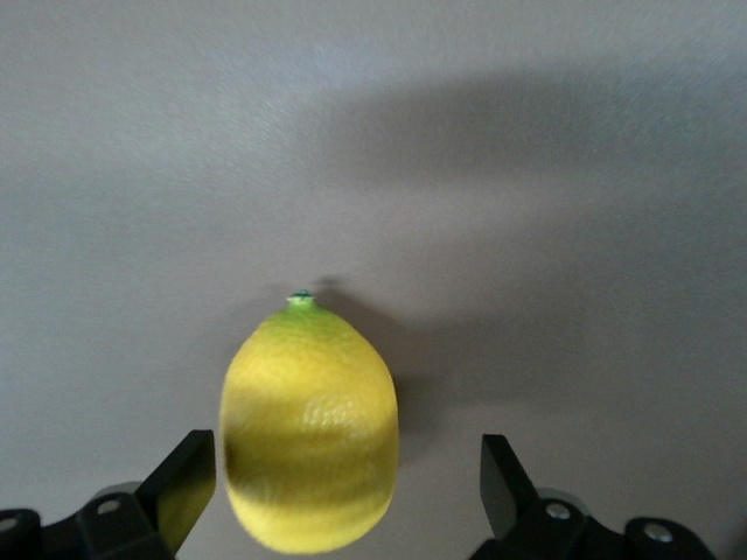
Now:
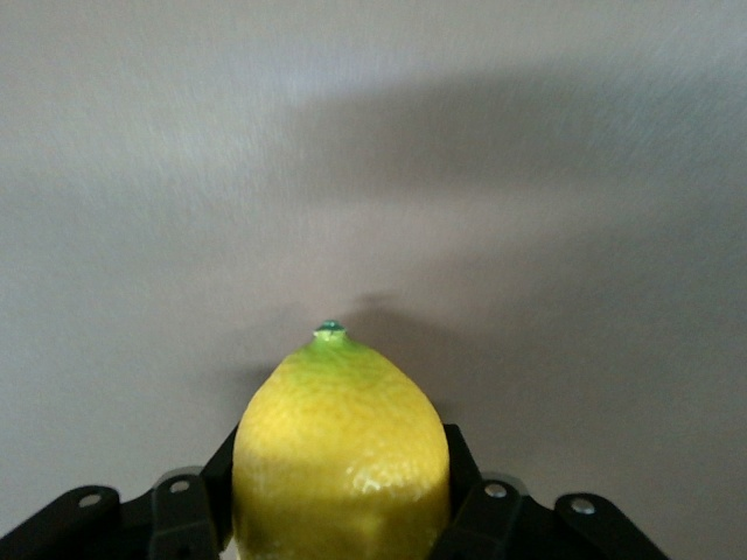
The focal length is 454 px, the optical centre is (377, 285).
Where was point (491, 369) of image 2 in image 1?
[496, 309]
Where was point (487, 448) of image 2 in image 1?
[491, 384]
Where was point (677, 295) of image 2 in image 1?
[665, 241]
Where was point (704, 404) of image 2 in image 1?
[688, 342]
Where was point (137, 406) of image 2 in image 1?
[173, 344]
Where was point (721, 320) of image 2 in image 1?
[705, 264]
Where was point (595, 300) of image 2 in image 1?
[591, 245]
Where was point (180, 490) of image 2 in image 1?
on the gripper
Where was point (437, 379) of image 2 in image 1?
[446, 319]
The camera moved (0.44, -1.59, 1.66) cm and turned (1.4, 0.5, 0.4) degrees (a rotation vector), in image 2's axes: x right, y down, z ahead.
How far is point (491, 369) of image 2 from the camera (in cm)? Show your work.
Same point in image 1: (496, 309)
Lens distortion: small
With the camera's turn undone = (496, 309) rotated by (-1.4, -0.5, -0.4) degrees = (492, 319)
Disparity in y = 319 - 369 = -50 px
Pixels from centre = 319 - 285 = 34 px
Depth = (focal length * move down - pixels from centre * move ahead) / disparity = (454 * (-1.59) - 34 * 1.66) / (-50) = (-721.86 - 56.44) / (-50) = -778.3 / (-50) = 15.6 cm
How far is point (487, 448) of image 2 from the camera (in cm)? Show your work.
Same point in image 1: (491, 384)
Lens distortion: small
With the camera's turn undone = (491, 384) rotated by (-1.4, -0.5, -0.4) degrees = (488, 395)
Disparity in y = 395 - 448 = -53 px
Pixels from centre = 395 - 285 = 110 px
Depth = (focal length * move down - pixels from centre * move ahead) / disparity = (454 * (-1.59) - 110 * 1.66) / (-53) = (-721.86 - 182.6) / (-53) = -904.46 / (-53) = 17.1 cm
